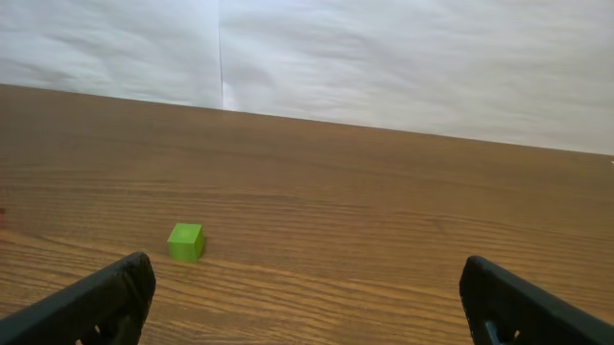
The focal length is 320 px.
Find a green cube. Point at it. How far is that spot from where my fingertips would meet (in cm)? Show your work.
Where the fingertips would meet: pixel (306, 272), depth ≈ 9.9 cm
Green cube: pixel (186, 240), depth ≈ 30.8 cm
Ahead = object depth - fingertip depth = 30.8 - 9.9 = 20.9 cm
Right of the fingertips ≈ -11.7 cm
Down from the fingertips ≈ 3.3 cm
Total distance = sqrt(ahead^2 + right^2 + down^2) = sqrt(20.9^2 + (-11.7)^2 + 3.3^2) = 24.2 cm
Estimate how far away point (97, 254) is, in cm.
31.3
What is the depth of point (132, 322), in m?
0.088
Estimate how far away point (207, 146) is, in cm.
51.3
